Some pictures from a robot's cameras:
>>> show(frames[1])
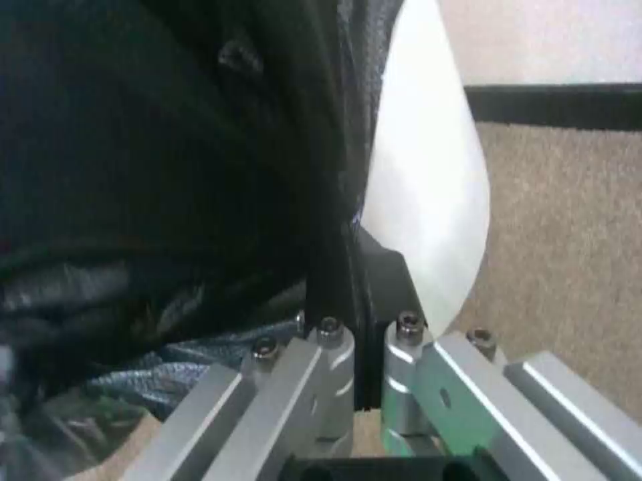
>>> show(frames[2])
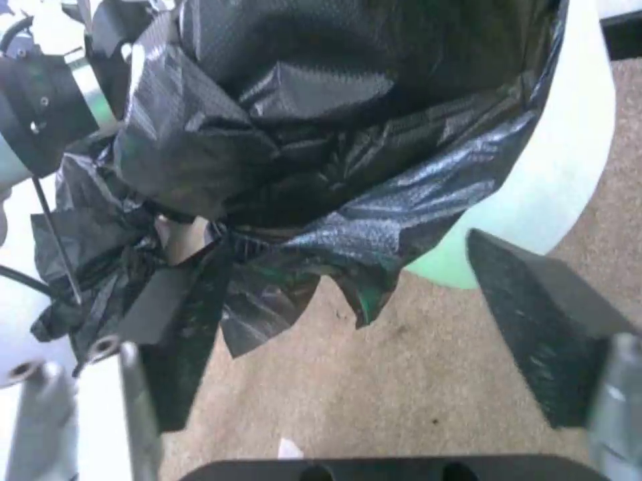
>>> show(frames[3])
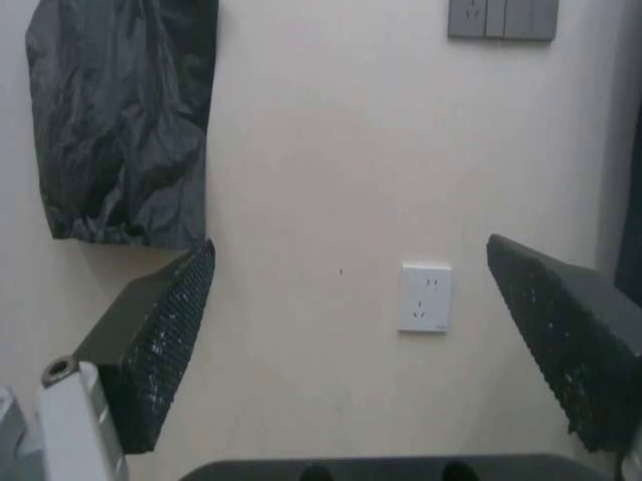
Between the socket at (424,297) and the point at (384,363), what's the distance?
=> They're about 4.6 inches apart.
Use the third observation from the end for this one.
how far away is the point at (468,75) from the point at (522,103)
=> Best guess: 3.5 inches.
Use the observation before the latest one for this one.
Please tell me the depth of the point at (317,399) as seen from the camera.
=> Somewhere near 21.5 inches.
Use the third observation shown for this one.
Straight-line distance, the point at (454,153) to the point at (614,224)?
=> approx 12.6 inches
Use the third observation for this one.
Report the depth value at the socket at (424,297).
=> Estimated at 23.1 inches.
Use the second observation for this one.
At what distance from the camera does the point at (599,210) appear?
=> 16.3 inches or so.
